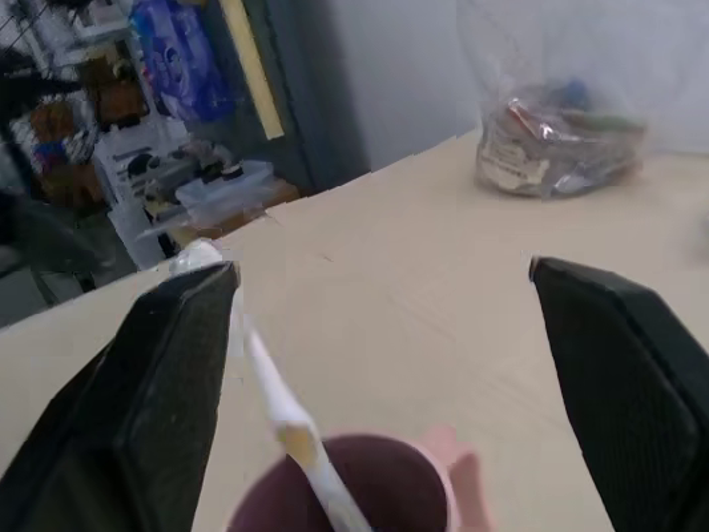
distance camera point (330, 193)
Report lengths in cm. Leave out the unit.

78.4

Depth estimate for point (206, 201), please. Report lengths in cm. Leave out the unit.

115.3

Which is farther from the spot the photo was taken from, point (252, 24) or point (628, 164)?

point (252, 24)

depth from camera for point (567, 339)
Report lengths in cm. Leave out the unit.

8.7

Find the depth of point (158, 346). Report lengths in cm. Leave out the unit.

6.7

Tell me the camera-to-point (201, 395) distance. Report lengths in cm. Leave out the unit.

7.8

